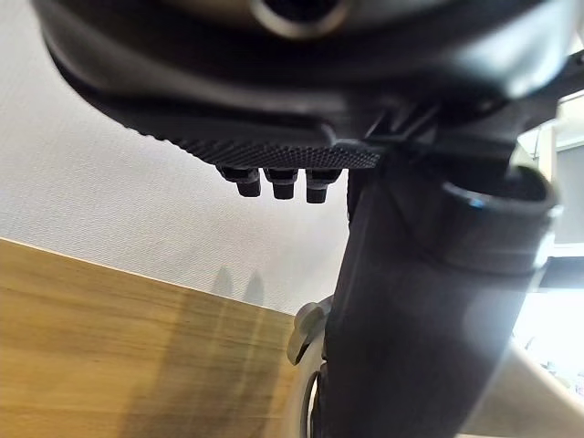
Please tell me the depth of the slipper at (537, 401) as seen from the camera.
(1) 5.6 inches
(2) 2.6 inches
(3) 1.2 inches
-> (2) 2.6 inches
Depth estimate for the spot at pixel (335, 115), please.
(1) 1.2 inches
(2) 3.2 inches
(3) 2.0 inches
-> (3) 2.0 inches
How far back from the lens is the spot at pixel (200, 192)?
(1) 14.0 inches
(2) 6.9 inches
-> (2) 6.9 inches
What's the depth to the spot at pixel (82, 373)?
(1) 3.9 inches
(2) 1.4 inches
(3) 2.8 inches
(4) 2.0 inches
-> (1) 3.9 inches
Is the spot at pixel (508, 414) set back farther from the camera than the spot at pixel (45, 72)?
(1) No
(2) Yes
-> (1) No
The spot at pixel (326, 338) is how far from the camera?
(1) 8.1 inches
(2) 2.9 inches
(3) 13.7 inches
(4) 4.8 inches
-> (2) 2.9 inches
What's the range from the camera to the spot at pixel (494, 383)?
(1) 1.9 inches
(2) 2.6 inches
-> (2) 2.6 inches
